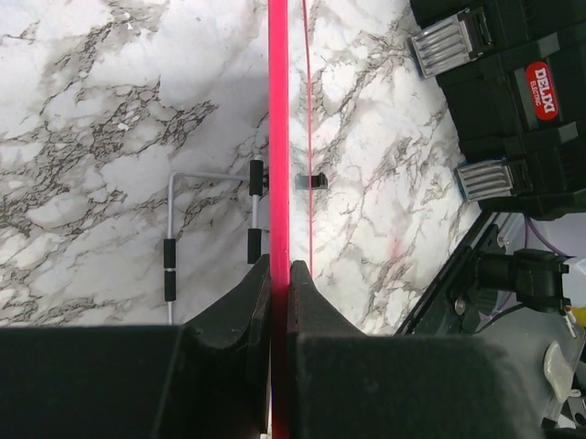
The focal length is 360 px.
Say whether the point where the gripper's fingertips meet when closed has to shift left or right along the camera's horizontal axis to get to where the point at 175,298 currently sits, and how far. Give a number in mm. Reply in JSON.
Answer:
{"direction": "left", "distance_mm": 101}

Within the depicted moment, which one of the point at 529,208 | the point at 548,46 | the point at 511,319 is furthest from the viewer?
the point at 511,319

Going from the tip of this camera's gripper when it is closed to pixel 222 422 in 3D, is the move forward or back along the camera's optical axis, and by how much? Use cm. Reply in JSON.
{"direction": "back", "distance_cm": 9.5}

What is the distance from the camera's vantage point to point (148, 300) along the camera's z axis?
31.0 centimetres

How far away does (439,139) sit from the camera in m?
0.573

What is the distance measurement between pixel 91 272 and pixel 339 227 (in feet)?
0.893

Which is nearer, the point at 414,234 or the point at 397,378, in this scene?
the point at 397,378

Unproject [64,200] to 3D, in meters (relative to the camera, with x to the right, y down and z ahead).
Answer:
(-0.178, -0.018, 0.274)

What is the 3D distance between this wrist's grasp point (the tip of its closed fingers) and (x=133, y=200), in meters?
0.206

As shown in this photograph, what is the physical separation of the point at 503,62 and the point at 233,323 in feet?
1.758

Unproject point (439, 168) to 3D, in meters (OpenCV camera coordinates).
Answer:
(0.230, -0.089, 0.573)

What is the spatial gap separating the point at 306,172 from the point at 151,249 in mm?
189

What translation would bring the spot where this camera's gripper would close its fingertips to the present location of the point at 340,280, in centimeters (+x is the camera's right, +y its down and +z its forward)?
(6.2, 5.1, 29.5)

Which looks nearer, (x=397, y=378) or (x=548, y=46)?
(x=397, y=378)

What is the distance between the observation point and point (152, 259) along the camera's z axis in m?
0.312

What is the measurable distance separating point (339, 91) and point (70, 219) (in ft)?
1.074

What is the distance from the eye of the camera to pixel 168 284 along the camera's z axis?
316 millimetres

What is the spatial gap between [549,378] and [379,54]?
0.794 m

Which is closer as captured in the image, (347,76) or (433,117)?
(347,76)

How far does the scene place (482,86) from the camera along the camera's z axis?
1.688ft

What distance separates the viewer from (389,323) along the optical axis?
1.639 ft

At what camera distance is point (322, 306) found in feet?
0.308

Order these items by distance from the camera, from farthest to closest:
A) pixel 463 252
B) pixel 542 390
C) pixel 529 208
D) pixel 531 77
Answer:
pixel 542 390
pixel 463 252
pixel 529 208
pixel 531 77

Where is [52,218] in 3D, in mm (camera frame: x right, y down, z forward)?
(-184, -4, 269)

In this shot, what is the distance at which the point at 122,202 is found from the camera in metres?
0.298

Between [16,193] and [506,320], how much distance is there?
2.566ft

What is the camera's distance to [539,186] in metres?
0.530
